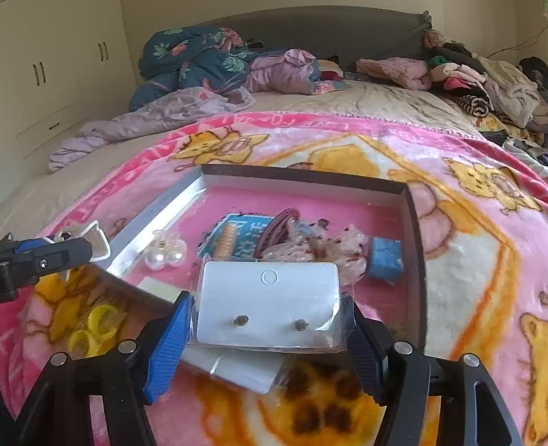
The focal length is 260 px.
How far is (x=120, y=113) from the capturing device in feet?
7.314

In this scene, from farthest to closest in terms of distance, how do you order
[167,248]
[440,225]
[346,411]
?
[440,225] > [167,248] > [346,411]

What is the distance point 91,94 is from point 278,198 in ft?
8.485

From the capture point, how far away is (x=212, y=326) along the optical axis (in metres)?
0.102

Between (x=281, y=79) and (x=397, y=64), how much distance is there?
0.774m

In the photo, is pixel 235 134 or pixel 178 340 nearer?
pixel 178 340

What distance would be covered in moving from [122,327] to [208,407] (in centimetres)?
11.6

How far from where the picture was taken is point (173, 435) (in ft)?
0.409

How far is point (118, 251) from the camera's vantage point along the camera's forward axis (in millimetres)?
247

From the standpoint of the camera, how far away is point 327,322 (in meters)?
0.096

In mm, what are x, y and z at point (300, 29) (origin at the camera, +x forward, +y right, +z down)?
(1524, 213, -1479)

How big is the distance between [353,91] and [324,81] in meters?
0.156

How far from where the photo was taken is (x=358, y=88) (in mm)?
1201

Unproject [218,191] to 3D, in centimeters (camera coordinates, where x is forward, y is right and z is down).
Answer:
(37.4, -8.3, -4.8)

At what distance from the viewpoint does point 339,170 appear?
0.401 metres

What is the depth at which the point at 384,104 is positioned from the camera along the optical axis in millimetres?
869

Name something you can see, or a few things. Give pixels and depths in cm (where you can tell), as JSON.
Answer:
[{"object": "blue block", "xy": [385, 257], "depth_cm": 20.7}, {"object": "clear bag", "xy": [269, 306]}, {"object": "pearl flower clip", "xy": [166, 250], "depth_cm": 24.5}]

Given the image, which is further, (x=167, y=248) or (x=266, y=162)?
(x=266, y=162)
